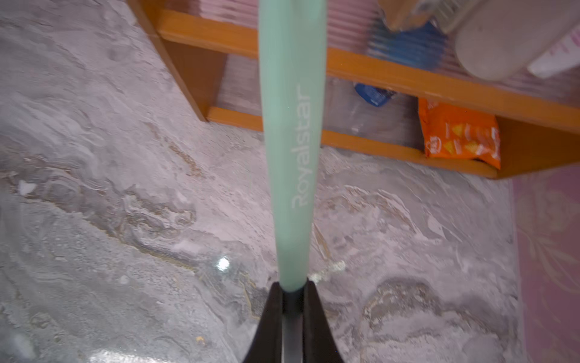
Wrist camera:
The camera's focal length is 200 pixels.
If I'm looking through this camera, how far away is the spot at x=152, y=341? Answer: around 9.8 in
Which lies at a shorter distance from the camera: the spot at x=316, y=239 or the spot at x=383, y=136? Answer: the spot at x=316, y=239
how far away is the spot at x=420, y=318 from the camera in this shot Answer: around 11.5 in
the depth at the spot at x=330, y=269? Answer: around 11.5 in
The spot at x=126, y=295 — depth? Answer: around 10.1 in
